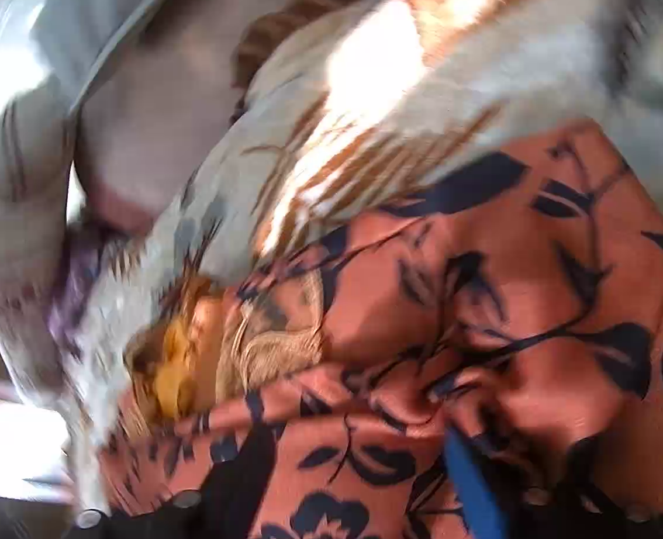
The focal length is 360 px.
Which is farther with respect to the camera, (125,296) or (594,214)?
(125,296)

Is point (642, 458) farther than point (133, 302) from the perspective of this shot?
No

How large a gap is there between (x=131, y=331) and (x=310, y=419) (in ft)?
1.204

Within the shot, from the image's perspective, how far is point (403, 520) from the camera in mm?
88

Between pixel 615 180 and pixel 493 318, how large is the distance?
0.060 metres

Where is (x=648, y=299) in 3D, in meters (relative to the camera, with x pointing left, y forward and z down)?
(-0.082, 0.067, 0.003)

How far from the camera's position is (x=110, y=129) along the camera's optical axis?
0.346 m

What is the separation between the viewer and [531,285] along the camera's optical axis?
8.8 centimetres

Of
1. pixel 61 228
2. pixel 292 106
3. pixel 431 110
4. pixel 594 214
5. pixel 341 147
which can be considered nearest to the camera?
pixel 594 214

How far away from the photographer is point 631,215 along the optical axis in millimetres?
77

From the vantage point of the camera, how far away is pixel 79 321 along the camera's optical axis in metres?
0.483

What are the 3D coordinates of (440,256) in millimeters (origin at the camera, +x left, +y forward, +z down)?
(-35, 114, -5)

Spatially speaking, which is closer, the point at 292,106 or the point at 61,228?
the point at 292,106

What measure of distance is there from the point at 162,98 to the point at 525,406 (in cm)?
39.7

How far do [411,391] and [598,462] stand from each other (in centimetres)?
6.0

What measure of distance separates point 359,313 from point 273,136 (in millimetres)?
185

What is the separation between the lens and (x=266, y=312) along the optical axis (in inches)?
6.63

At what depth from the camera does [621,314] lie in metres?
0.071

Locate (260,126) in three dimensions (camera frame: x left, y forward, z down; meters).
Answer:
(0.061, 0.286, -0.123)

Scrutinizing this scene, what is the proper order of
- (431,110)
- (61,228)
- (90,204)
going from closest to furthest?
(431,110), (61,228), (90,204)

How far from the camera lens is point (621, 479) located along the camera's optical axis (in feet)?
0.189

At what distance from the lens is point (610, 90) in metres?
0.096
